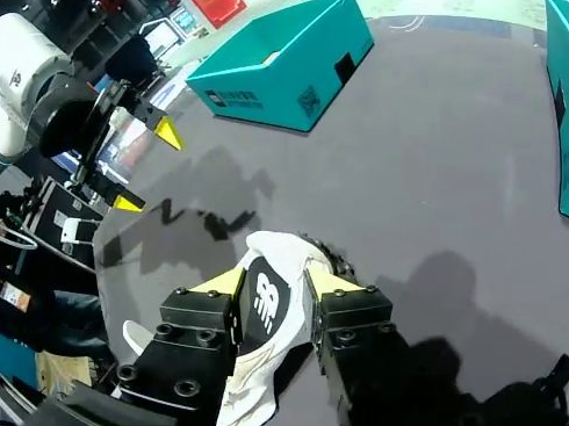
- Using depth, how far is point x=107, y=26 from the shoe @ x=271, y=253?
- I'd say 302.9 inches.
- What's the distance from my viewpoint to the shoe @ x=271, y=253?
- The shoe @ x=271, y=253 sits about 7.5 inches away.
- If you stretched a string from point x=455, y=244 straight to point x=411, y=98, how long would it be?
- 9.4 inches or so.
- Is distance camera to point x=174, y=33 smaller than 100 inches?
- No
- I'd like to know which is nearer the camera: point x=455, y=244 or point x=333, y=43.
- Point x=455, y=244, I think.
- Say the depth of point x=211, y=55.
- About 21.7 inches.
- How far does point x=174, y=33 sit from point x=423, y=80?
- Looks like 296.3 inches.
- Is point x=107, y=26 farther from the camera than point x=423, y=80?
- Yes
